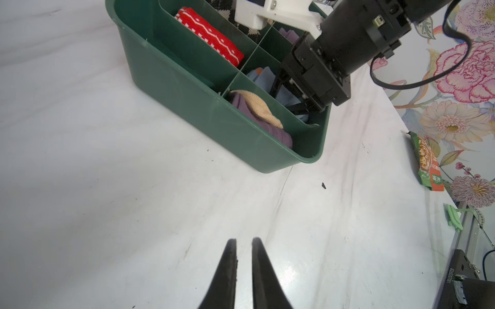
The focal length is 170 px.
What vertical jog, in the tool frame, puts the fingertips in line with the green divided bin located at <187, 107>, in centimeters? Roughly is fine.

Up 4 cm

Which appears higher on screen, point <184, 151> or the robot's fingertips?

Point <184, 151>

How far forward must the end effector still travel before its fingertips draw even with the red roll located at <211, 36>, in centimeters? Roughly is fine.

19 cm

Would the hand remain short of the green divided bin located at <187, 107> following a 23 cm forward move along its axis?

No

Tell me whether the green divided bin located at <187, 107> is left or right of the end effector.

Left

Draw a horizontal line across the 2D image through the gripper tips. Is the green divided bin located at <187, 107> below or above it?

Above

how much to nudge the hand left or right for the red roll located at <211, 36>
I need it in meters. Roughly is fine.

Left 0.04 m

